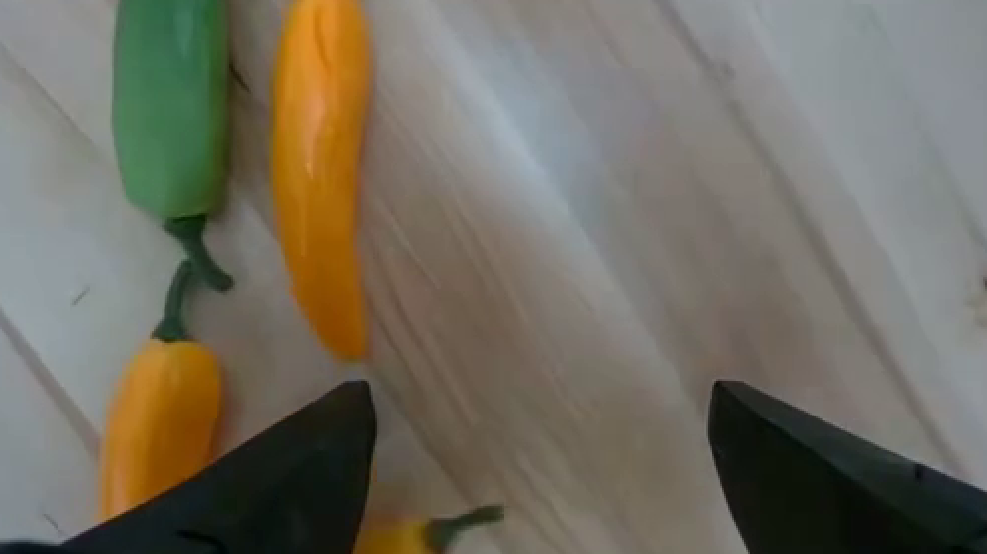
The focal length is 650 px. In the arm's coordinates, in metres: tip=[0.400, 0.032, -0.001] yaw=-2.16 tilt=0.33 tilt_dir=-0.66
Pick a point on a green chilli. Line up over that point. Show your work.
Green chilli: pixel (168, 108)
Where the gripper would land: (540, 409)
Gap right in the image ≈ -0.057 m
Gap up in the image ≈ 0.047 m
Image right, in the arm's axes = (cos(yaw), sin(yaw)) = (cos(-2.16), sin(-2.16)) = (-0.556, -0.831)
Image up, in the arm's axes = (-sin(yaw), cos(yaw)) = (0.831, -0.556)
Move = gap right × image right + gap up × image up = -0.057 × (-0.556, -0.831) + 0.047 × (0.831, -0.556) = (0.071, 0.021) m
Target = tip + move = (0.400, 0.032) + (0.071, 0.021) = (0.471, 0.053) m
Length of the move = √(0.071² + 0.021²) = 0.074 m
Lined up to begin with (within 0.02 m)? 0.074 ≥ 0.02, so no
